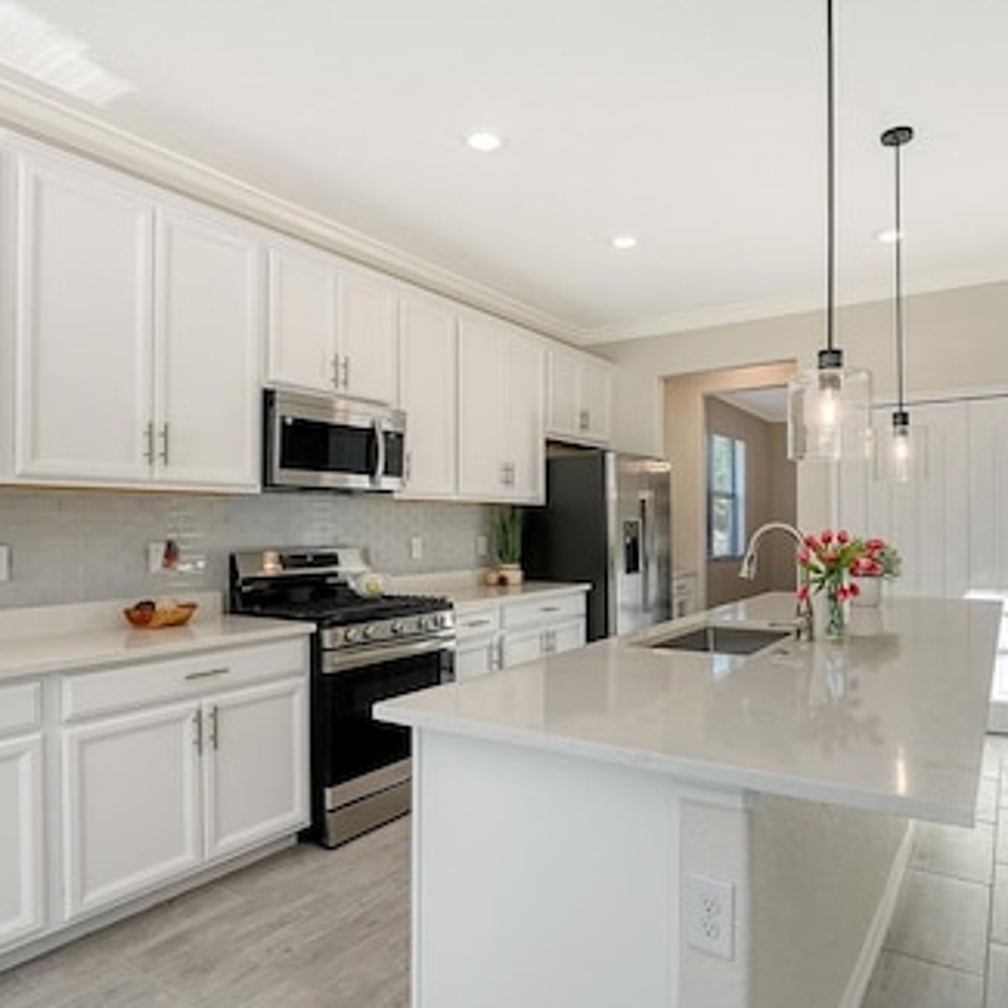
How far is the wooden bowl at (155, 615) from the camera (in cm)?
277.0
